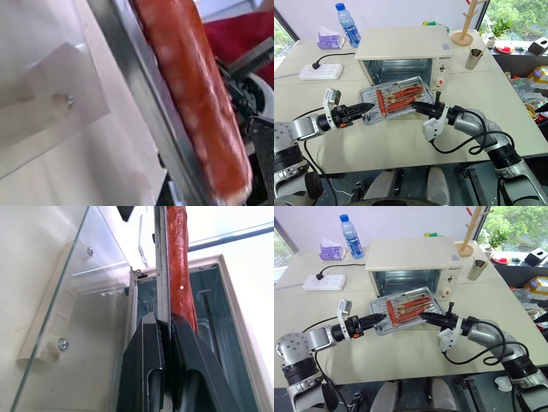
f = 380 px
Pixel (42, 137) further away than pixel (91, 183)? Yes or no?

no

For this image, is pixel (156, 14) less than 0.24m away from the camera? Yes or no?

yes

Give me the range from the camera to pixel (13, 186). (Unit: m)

roughly 0.220m

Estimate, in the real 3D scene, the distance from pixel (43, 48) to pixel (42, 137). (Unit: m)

roughly 0.084m

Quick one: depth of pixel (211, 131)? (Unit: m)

roughly 0.135m

